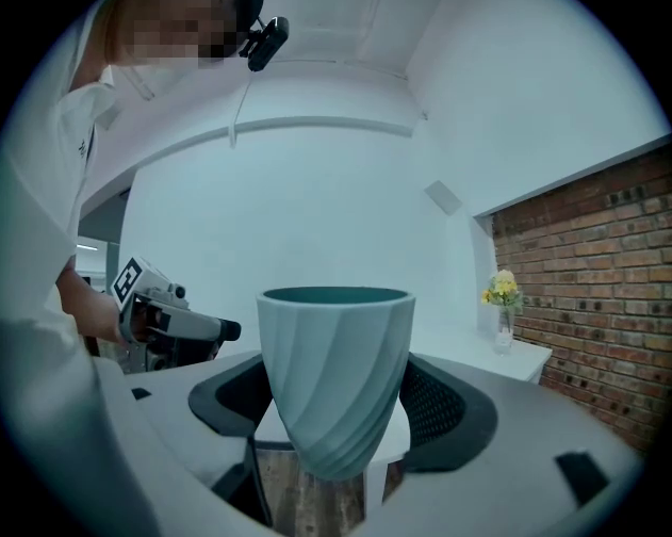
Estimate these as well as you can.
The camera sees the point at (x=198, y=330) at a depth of 137 millimetres.
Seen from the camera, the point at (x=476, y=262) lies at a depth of 736 millimetres.
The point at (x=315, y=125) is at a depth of 860 millimetres.
